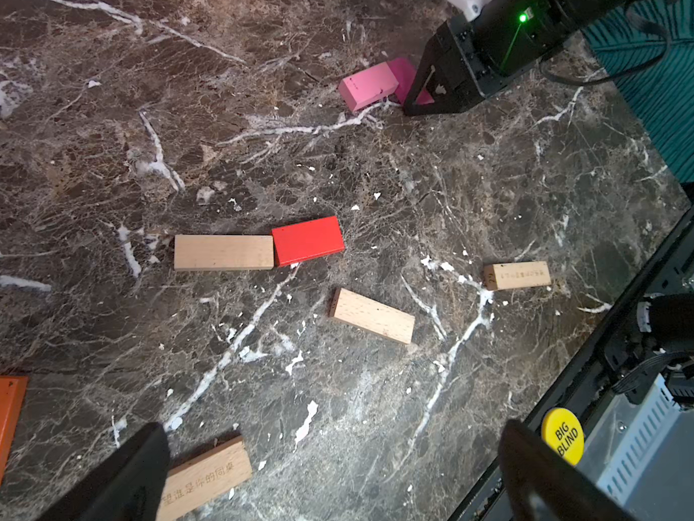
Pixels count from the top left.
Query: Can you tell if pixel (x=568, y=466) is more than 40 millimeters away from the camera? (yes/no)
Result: Yes
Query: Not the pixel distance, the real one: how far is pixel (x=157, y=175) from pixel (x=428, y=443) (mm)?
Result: About 317 millimeters
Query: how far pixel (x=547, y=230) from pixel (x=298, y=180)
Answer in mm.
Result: About 306 millimeters
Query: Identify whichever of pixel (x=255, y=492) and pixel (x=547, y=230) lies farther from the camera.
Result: Pixel (x=547, y=230)
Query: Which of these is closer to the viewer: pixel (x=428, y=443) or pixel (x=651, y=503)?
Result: Pixel (x=428, y=443)
